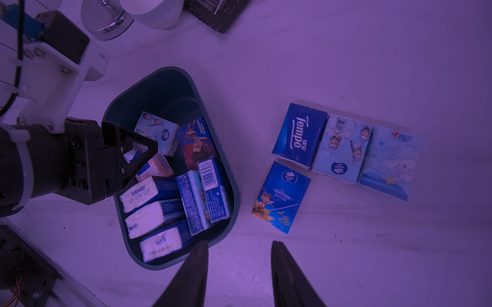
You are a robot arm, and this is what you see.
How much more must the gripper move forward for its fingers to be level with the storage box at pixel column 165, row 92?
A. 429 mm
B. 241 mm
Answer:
B
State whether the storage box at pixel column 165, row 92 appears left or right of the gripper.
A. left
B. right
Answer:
A
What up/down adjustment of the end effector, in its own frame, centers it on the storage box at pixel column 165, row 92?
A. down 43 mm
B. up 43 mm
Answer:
B
